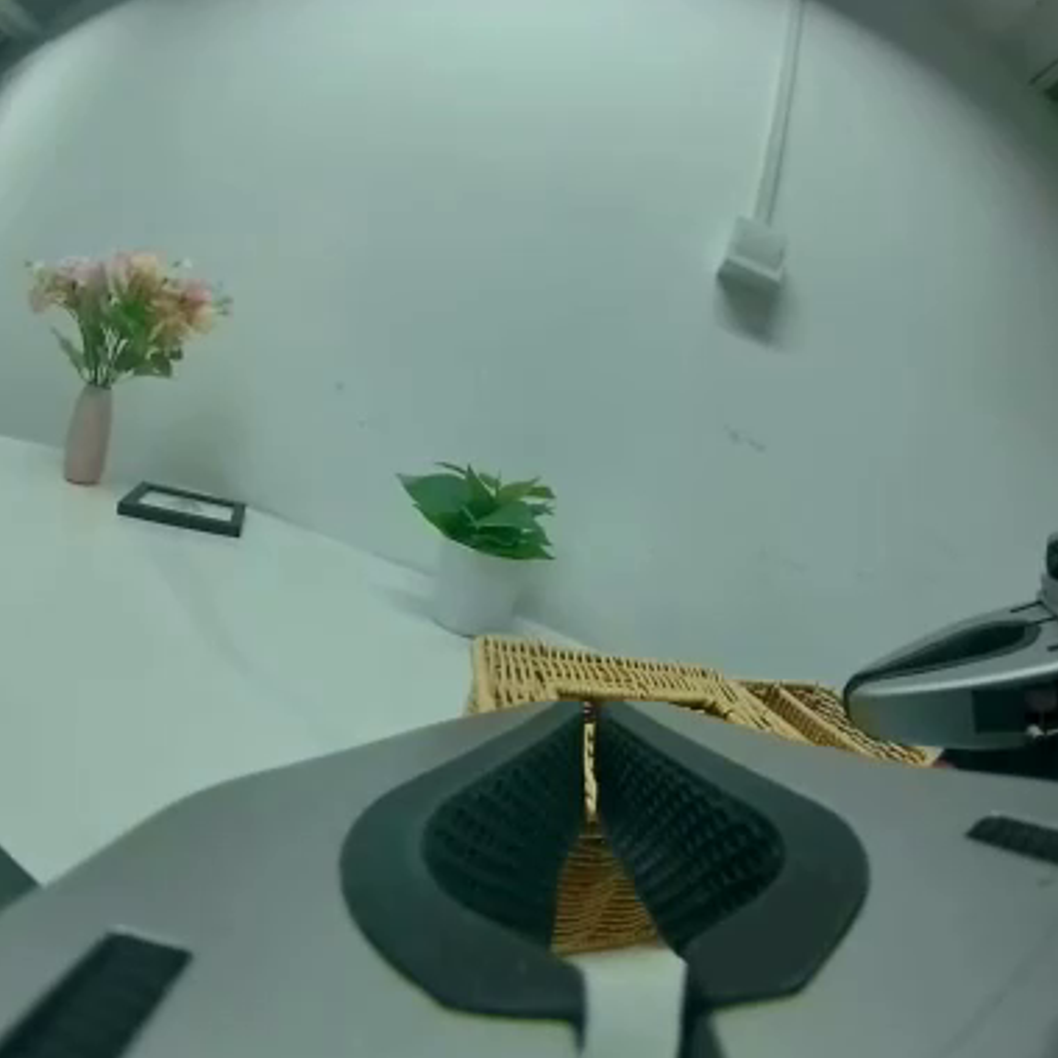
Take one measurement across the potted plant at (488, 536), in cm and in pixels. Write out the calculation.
Real size ≈ 16.8 cm
Edge pixels: (472, 469), (510, 621)
Size in the image = √((510 - 472)² + (621 - 469)²) = 157 px
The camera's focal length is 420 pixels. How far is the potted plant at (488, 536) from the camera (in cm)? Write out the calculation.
Distance from the camera = focal length · real size / size in the image = 420 · 16.8 / 157 = 44.9 cm
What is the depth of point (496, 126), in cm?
56.7
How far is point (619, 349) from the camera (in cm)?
58.2
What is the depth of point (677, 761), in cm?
7.1
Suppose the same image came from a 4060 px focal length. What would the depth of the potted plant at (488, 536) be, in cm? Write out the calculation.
Distance from the camera = focal length · real size / size in the image = 4060 · 16.8 / 157 = 434.4 cm
